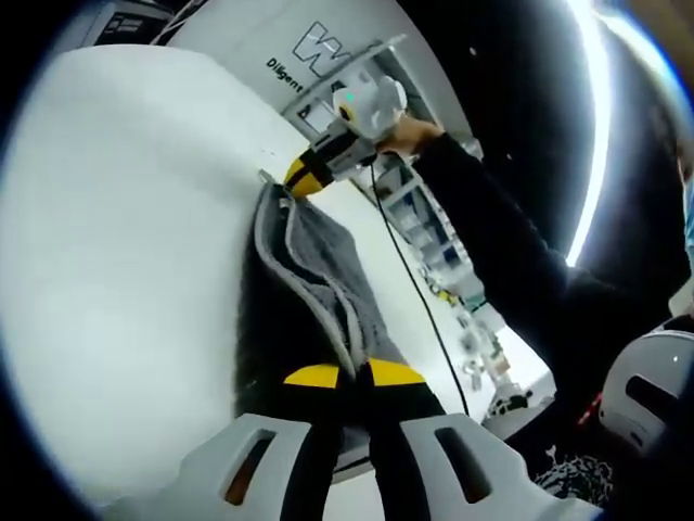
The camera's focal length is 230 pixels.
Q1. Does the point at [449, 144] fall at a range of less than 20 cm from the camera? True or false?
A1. false

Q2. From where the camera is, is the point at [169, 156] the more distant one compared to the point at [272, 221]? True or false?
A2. false

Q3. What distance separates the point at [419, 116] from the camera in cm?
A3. 233.4 cm

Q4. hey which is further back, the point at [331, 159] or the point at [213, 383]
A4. the point at [331, 159]

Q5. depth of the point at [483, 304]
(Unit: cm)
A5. 197.7 cm

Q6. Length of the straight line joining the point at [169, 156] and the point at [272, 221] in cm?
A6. 13.4 cm

